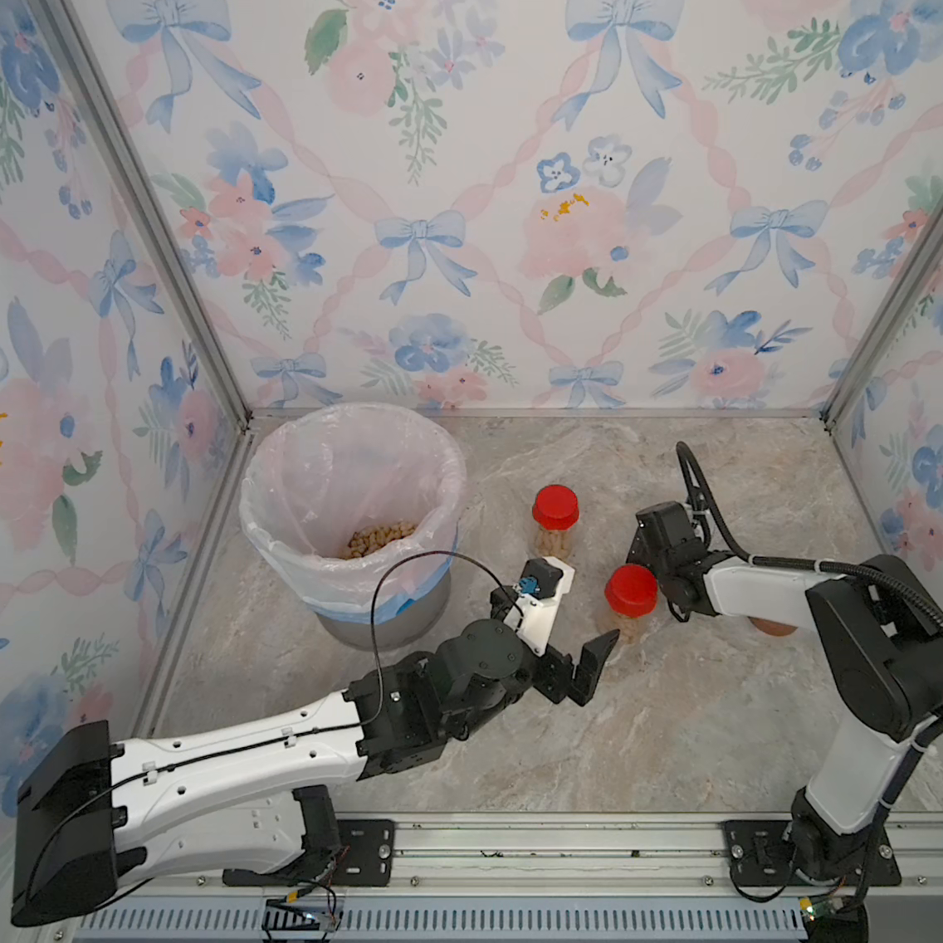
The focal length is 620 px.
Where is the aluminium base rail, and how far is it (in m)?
(475, 857), 0.770 m
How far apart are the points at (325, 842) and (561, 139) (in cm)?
92.9
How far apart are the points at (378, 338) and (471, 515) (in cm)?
36.7
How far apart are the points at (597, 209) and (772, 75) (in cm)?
27.6
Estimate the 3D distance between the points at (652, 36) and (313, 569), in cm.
77.7
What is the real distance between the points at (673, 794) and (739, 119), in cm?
91.1
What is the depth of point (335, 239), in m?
0.988
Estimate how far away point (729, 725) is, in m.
0.863
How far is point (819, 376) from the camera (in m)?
1.211
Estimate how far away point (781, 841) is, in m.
0.761
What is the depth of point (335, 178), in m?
0.919
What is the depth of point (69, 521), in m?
0.770
